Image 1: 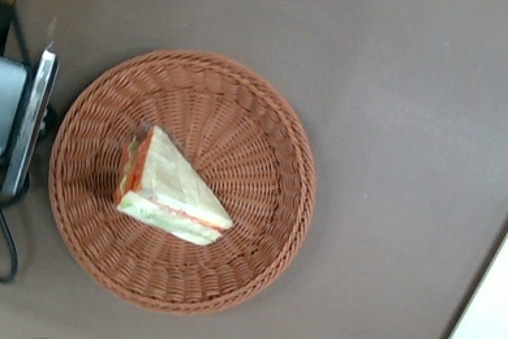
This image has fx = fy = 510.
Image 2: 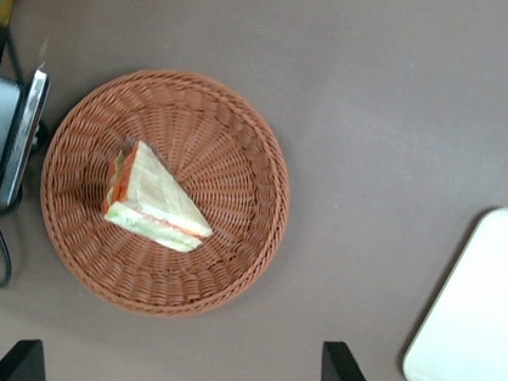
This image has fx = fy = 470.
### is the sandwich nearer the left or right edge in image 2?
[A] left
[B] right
A

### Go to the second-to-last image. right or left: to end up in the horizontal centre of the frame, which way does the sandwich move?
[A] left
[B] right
B

